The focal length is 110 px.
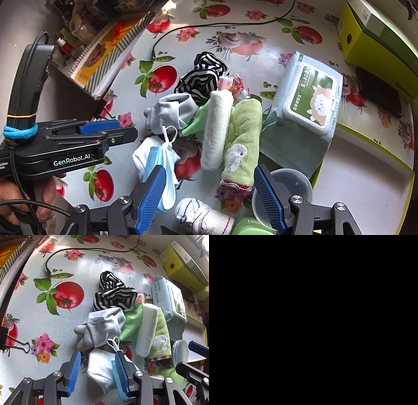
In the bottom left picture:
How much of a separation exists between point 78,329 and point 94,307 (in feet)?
0.190

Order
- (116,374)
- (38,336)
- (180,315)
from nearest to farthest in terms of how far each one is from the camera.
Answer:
(116,374), (38,336), (180,315)

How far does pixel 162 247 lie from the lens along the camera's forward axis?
1.289ft

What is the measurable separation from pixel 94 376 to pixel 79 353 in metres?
0.065

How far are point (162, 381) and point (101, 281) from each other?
0.216 meters

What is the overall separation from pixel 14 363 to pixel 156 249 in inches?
27.80

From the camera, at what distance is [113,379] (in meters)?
0.155

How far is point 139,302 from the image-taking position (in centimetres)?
20.4

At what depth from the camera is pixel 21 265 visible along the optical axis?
0.691 ft

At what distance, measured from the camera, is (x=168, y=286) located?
0.784 ft

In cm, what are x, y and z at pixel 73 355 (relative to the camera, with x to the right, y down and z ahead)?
(-3.3, 3.8, 10.6)

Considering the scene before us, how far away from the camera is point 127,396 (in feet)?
0.210

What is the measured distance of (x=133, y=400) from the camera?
18.8 centimetres

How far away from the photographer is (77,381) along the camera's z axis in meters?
0.172

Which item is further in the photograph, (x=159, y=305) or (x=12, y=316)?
(x=159, y=305)

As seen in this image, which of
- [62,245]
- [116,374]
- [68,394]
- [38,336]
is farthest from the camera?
[62,245]

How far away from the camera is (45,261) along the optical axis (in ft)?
0.704

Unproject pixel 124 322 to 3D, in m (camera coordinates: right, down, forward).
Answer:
(0.038, 0.005, 0.200)

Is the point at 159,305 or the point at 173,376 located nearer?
the point at 173,376

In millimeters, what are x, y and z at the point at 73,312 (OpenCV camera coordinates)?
(-62, -15, 207)

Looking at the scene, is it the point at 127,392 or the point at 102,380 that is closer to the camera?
the point at 127,392

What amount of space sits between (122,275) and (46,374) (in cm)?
29.9

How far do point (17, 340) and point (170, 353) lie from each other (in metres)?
0.319
